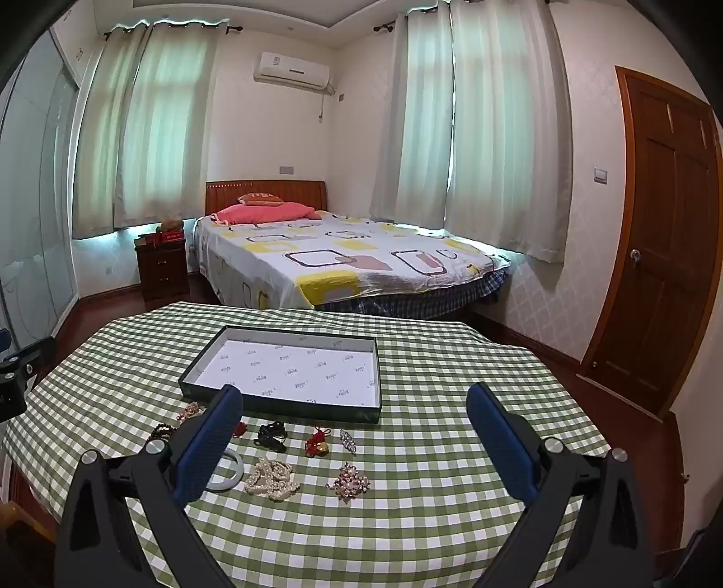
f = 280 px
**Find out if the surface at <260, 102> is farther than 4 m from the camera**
No.

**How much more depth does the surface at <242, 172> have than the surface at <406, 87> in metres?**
The surface at <242, 172> is farther by 0.69 m.

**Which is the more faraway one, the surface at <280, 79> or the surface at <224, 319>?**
The surface at <280, 79> is the farther one.

